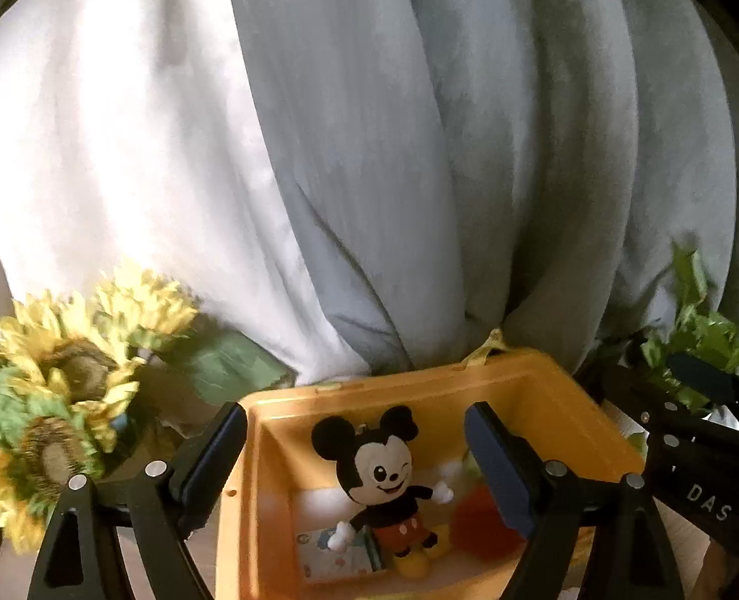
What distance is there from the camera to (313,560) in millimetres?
185

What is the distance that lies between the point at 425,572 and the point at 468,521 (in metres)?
0.058

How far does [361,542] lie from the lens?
0.660 ft

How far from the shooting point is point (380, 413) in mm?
246

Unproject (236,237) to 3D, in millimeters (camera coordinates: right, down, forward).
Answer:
(-105, -51, 229)

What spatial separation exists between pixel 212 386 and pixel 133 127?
0.214 metres

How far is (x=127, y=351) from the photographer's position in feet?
0.475

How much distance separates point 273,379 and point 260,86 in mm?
266

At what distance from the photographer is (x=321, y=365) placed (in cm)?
31.4

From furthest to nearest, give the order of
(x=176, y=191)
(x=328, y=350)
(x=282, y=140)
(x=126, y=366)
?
1. (x=328, y=350)
2. (x=282, y=140)
3. (x=176, y=191)
4. (x=126, y=366)

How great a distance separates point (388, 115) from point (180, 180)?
0.152 metres

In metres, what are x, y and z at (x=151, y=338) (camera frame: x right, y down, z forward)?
(-0.142, 0.023, 0.165)

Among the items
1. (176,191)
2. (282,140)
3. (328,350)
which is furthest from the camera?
(328,350)

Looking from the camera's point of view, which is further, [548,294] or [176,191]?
[548,294]

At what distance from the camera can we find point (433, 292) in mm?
260

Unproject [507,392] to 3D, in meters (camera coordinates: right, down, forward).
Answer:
(0.136, 0.088, 0.273)

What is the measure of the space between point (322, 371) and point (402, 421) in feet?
0.362

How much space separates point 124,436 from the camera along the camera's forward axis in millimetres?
142

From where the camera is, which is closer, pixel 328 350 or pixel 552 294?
pixel 552 294

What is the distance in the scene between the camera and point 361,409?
24.1 centimetres

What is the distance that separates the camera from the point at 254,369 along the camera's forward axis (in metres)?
0.247

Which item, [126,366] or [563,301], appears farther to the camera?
[563,301]

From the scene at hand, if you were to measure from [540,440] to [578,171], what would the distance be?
248mm
